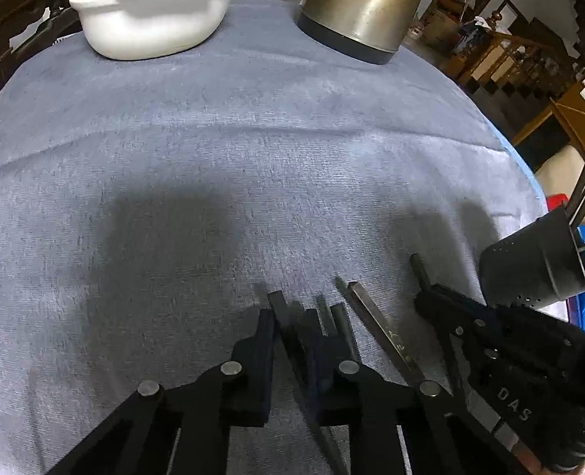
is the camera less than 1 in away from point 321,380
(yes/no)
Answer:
no
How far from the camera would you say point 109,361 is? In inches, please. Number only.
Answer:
3.7
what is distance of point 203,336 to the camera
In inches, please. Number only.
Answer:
4.5
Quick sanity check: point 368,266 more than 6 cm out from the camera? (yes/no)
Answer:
yes
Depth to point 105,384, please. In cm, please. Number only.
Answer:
8.8
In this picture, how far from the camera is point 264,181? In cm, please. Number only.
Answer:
16.1
